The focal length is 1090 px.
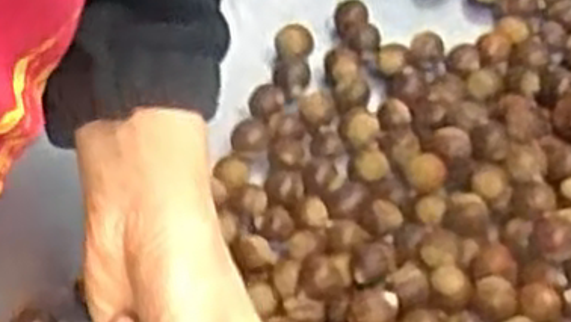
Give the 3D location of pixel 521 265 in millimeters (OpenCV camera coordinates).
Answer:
(124, 55, 590)

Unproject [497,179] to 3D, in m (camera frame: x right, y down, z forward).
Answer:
(0.115, 0.010, 0.608)

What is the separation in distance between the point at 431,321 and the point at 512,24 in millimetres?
225

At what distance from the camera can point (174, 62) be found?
1.522 ft

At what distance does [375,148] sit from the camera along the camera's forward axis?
635 mm

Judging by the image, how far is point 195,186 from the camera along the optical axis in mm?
460

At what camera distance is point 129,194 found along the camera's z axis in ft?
1.499

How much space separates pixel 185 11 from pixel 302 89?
201mm

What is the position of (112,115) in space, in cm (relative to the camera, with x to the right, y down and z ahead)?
(-7.3, -1.9, 45.5)

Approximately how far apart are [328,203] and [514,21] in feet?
0.594

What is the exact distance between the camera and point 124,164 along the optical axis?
46.1 centimetres

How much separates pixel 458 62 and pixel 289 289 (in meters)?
0.192

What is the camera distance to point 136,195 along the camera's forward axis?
456mm

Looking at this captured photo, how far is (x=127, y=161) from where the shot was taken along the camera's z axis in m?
0.461

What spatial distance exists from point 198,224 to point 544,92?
285 mm

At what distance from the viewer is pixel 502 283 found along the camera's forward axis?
57.0cm

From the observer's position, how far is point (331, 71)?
669 mm
